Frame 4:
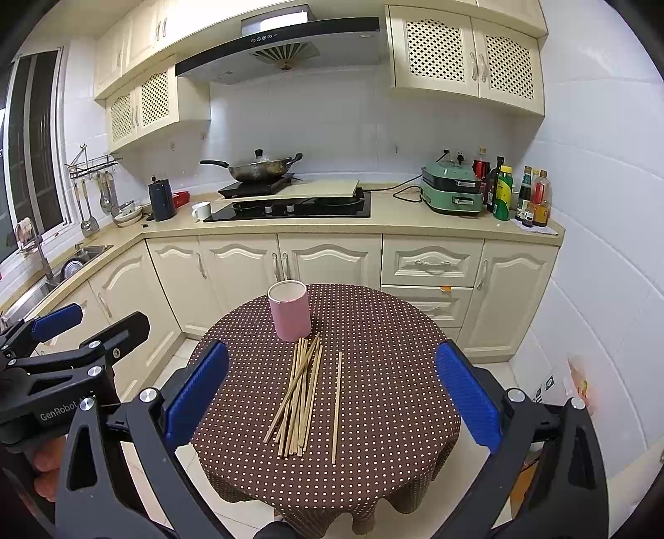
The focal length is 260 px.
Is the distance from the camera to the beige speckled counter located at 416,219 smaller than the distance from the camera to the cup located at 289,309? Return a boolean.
false

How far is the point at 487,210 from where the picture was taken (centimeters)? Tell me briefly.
104.1cm or so.

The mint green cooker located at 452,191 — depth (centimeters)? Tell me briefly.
It's about 90.9cm away.

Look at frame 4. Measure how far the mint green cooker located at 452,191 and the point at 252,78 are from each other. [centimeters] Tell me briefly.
About 126.0cm.

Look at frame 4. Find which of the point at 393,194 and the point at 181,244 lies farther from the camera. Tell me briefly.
The point at 393,194 is the more distant one.

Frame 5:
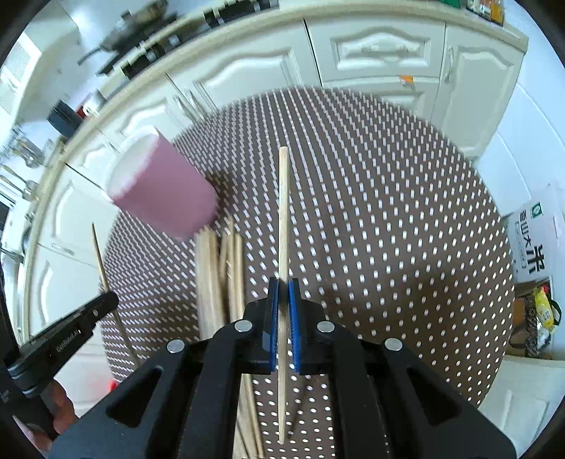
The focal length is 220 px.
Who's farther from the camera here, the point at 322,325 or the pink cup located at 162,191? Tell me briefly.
I think the pink cup located at 162,191.

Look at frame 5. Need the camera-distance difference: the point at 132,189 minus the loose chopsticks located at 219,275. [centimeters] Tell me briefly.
About -6.2cm.

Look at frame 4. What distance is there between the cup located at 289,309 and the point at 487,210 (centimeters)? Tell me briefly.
I'd say 106.0cm.

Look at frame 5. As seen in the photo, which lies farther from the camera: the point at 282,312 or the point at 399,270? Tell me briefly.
My answer is the point at 399,270.

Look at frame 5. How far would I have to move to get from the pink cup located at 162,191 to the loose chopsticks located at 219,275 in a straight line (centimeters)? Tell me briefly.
Looks like 9.7cm.

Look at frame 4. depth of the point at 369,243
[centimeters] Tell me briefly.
The camera is 94.0cm from the point at 369,243.

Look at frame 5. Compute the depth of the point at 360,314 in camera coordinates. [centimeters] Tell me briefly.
It's roughly 16.1cm from the lens.

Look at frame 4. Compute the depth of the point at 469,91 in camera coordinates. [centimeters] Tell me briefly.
The point at 469,91 sits about 77.5cm away.

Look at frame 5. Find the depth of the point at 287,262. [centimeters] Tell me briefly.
11.9cm from the camera.

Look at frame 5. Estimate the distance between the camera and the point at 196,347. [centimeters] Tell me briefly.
I'd say 7.0cm.

